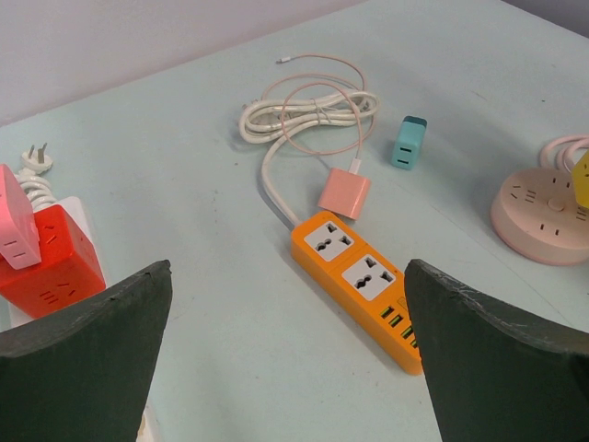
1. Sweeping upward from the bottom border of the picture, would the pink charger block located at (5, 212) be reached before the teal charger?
Yes
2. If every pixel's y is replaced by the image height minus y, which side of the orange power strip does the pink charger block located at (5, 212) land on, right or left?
Left
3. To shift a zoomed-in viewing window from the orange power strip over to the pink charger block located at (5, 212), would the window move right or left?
Left
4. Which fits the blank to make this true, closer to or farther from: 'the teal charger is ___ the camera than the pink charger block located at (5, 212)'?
Farther from
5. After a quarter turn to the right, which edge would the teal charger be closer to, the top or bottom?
Bottom
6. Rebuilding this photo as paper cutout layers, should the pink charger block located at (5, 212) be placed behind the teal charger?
No
